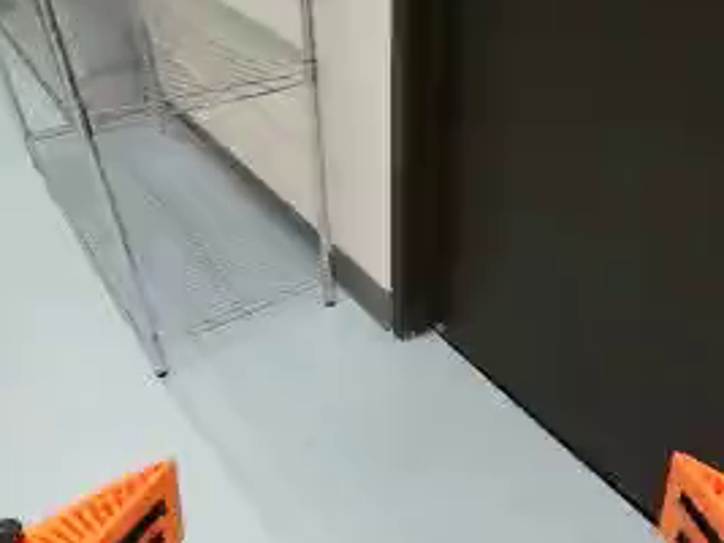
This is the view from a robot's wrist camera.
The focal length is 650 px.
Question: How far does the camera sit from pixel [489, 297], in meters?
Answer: 1.147 meters

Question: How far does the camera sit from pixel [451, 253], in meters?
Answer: 1.203 meters

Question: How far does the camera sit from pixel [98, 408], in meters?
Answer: 1.228 meters

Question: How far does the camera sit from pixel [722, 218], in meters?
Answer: 0.696 meters

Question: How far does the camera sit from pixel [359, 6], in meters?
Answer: 1.040 meters

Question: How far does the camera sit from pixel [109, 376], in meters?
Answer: 1.301 meters

